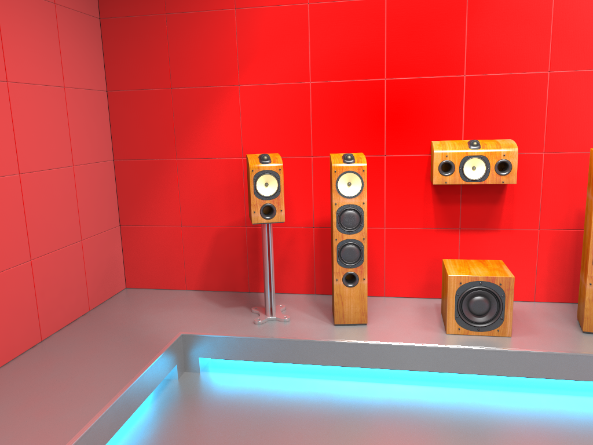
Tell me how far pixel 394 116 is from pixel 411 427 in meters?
1.93

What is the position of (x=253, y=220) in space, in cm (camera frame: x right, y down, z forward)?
(-26, -1, 312)

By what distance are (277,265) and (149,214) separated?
104 cm

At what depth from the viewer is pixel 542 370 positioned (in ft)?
9.05

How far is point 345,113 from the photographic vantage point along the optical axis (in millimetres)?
3459

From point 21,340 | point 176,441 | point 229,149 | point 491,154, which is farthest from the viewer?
point 229,149

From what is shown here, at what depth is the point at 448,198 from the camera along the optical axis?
11.3 feet

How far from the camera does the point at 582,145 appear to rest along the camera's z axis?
3.23 m

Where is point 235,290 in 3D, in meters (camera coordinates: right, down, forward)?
(-0.46, 0.51, 3.86)

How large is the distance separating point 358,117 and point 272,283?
1.24 m

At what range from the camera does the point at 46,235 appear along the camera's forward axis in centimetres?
310

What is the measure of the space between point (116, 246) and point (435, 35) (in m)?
2.70

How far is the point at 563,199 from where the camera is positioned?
3.31 metres

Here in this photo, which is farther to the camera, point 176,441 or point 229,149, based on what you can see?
point 229,149

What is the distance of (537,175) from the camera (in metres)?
3.31

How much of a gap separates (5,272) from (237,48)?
2004 mm

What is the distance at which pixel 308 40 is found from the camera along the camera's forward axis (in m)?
3.41

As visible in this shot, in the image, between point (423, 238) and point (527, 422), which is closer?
point (527, 422)

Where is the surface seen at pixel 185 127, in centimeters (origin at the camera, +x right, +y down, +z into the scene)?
(-80, -68, 368)

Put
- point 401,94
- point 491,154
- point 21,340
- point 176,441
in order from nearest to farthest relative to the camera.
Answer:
point 176,441
point 21,340
point 491,154
point 401,94

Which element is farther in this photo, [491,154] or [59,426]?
[491,154]

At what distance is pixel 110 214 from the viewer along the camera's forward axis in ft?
12.5

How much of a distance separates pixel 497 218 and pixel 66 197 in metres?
2.82
